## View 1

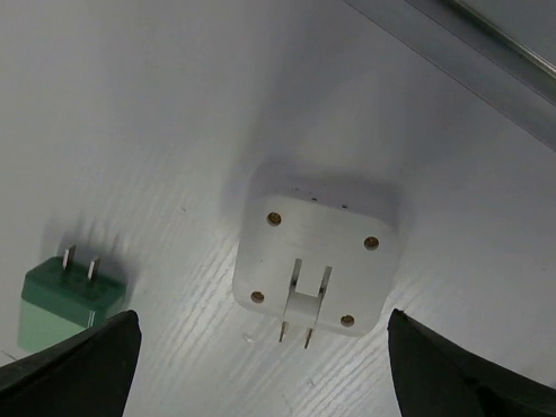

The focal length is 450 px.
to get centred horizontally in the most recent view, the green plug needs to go right.
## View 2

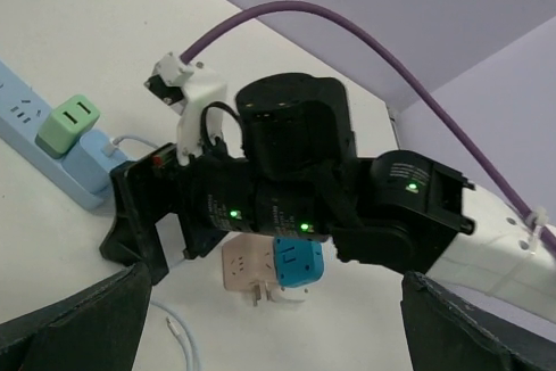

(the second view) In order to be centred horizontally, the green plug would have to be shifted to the right.
